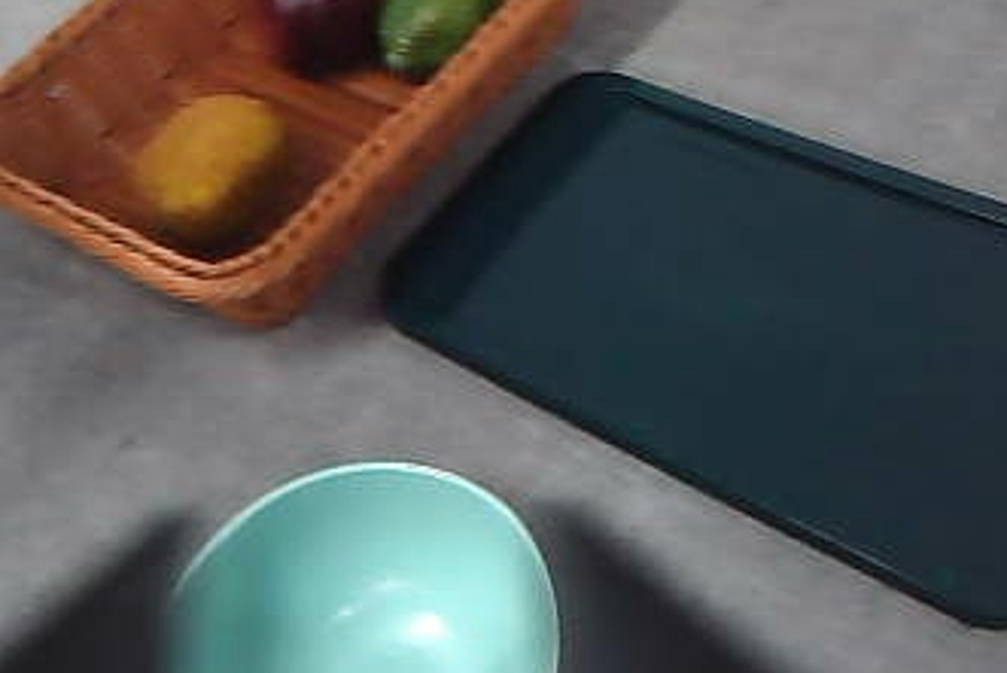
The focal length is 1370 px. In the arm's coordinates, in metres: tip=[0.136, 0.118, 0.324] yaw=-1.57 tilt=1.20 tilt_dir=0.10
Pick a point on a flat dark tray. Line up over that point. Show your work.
Flat dark tray: pixel (795, 333)
Going straight down, the gripper lands: below the picture
Offset right in the picture ≈ 0.091 m
Offset up in the picture ≈ 0.269 m
Picture right, in the arm's axes = (cos(yaw), sin(yaw)) = (cos(-1.57), sin(-1.57)) = (0.001, -1.000)
Picture up, in the arm's axes = (-sin(yaw), cos(yaw)) = (1.000, 0.001)
Move = offset right × picture right + offset up × picture up = 0.091 × (0.001, -1.000) + 0.269 × (1.000, 0.001) = (0.269, -0.091) m
Goal = tip + move = (0.136, 0.118) + (0.269, -0.091) = (0.405, 0.027) m
Distance to move = √(0.269² + (-0.091)²) = 0.284 m
Already lined up (within 0.02 m)? 0.284 ≥ 0.02, so no
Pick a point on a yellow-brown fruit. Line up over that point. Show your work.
Yellow-brown fruit: pixel (208, 169)
Going straight down, the gripper lands: below the picture
Offset right in the picture ≈ -0.119 m
Offset up in the picture ≈ 0.343 m
Picture right, in the arm's axes = (cos(yaw), sin(yaw)) = (cos(-1.57), sin(-1.57)) = (0.001, -1.000)
Picture up, in the arm's axes = (-sin(yaw), cos(yaw)) = (1.000, 0.001)
Move = offset right × picture right + offset up × picture up = -0.119 × (0.001, -1.000) + 0.343 × (1.000, 0.001) = (0.343, 0.119) m
Goal = tip + move = (0.136, 0.118) + (0.343, 0.119) = (0.479, 0.237) m
Distance to move = √(0.343² + 0.119²) = 0.363 m
Already lined up (within 0.02 m)? 0.363 ≥ 0.02, so no
